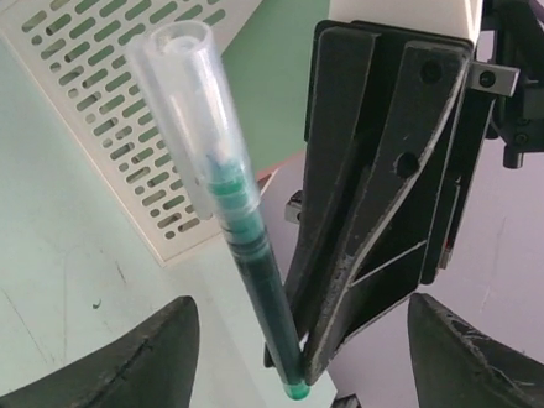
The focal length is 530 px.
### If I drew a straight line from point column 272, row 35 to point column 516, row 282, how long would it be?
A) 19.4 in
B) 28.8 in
A) 19.4 in

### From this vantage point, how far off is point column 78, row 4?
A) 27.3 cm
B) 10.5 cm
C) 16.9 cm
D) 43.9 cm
D) 43.9 cm

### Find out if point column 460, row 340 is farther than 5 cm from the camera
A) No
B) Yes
B) Yes

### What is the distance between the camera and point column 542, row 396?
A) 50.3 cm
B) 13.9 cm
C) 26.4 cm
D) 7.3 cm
D) 7.3 cm

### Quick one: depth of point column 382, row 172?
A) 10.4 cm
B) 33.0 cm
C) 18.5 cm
C) 18.5 cm

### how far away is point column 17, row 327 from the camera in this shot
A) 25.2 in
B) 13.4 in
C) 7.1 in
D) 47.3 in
B) 13.4 in

